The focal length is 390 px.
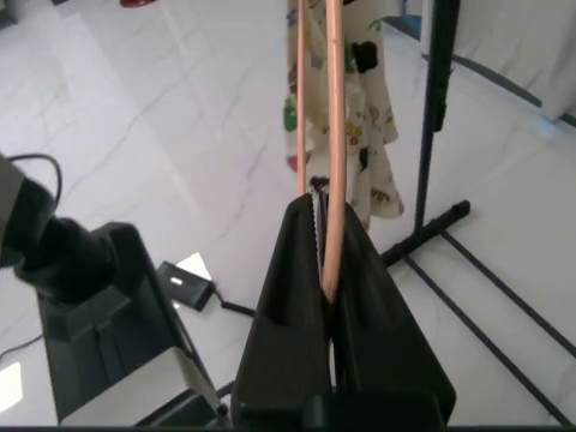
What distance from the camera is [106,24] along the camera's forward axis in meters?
2.556

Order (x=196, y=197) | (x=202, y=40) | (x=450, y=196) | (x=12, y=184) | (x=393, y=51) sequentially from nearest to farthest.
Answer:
(x=12, y=184) < (x=450, y=196) < (x=196, y=197) < (x=393, y=51) < (x=202, y=40)

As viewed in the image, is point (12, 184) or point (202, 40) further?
point (202, 40)

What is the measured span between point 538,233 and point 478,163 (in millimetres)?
310

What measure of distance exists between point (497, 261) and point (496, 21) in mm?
914

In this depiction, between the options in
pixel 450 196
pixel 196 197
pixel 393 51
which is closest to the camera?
pixel 450 196

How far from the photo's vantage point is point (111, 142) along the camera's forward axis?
1789 mm

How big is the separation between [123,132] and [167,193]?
20.23 inches

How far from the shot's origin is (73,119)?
1961 millimetres

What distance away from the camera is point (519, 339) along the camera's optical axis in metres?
0.981

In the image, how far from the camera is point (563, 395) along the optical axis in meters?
0.894

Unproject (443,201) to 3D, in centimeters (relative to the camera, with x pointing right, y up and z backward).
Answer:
(50.8, 4.9, -127.0)

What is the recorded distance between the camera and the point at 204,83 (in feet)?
6.319

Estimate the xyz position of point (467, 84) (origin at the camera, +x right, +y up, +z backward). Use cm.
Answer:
(71.6, 52.5, -154.3)

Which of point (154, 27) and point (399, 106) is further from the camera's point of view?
point (154, 27)

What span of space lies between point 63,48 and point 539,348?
9.688ft

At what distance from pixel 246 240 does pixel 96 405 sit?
951 millimetres

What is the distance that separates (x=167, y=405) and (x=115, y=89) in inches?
81.05

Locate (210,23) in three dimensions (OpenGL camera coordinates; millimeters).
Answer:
(-459, 1137, -2265)

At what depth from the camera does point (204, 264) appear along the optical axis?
1.306 m

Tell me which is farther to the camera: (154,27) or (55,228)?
(154,27)

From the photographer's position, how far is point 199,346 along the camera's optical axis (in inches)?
44.80

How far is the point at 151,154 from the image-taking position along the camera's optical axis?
66.40 inches
